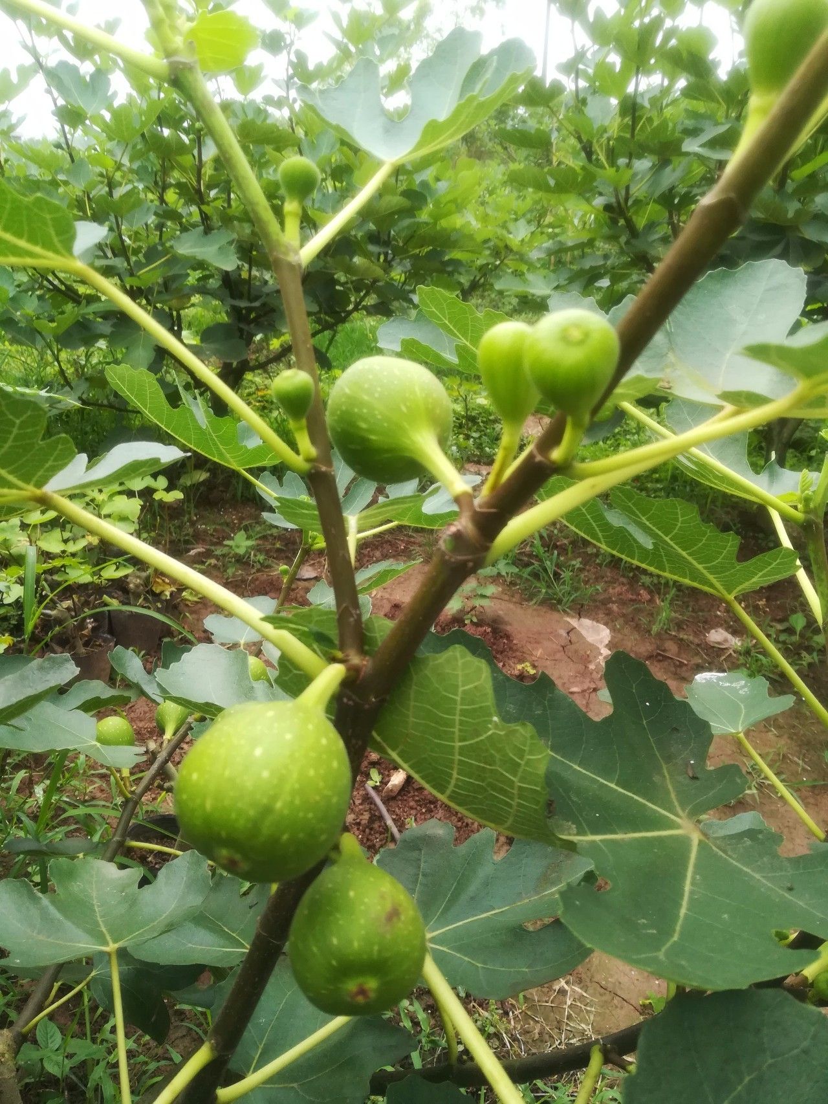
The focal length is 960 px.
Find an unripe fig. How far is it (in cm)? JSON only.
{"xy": [356, 938], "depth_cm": 24.9}
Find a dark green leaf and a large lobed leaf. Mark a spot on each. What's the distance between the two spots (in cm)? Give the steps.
Dark green leaf: at (489, 906), depth: about 37.1 cm
Large lobed leaf: at (673, 542), depth: about 37.8 cm
Gap in the image plane: about 16.0 cm
Depth gap = 37.8 - 37.1 = 0.7 cm
Straight-line distance = sqrt(gap in the image plane^2 + depth gap^2) = sqrt(16.0^2 + 0.7^2) = 16.0 cm
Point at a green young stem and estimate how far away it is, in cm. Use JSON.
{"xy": [109, 855], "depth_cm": 47.2}
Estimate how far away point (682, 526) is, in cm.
36.7
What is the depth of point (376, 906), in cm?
25.4
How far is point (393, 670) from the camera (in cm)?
25.5
